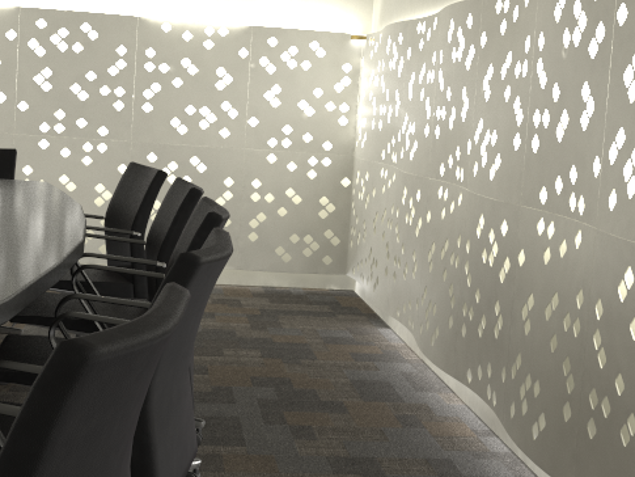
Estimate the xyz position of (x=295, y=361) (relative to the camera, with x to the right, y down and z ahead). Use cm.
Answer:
(-9, 48, 460)

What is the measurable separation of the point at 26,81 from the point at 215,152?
1031 mm

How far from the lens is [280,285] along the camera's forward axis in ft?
21.2

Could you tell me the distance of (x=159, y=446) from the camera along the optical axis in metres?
1.90

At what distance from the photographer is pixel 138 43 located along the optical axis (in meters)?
6.06

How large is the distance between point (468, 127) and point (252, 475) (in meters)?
1.49

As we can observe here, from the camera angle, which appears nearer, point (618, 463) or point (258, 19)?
point (618, 463)

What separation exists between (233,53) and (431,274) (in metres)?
2.25

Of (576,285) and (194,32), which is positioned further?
(194,32)

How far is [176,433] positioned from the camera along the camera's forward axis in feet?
6.59

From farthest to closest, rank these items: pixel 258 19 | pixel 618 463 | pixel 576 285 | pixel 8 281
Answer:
pixel 258 19
pixel 576 285
pixel 618 463
pixel 8 281

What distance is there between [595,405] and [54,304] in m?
1.52

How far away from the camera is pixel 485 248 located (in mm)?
3945

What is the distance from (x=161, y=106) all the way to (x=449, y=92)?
2.06 m

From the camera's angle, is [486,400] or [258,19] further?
[258,19]

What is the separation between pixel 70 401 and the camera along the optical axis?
114 cm

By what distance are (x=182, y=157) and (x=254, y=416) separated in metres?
2.64

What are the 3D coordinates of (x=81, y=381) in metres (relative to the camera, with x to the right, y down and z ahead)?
(-0.23, 0.14, 1.14)

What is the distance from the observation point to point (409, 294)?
482cm

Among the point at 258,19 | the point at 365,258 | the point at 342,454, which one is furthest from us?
the point at 258,19

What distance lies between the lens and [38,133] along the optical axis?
607 cm

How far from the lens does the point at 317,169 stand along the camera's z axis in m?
6.28

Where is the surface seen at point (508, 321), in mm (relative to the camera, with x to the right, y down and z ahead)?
(564, 245, 3414)
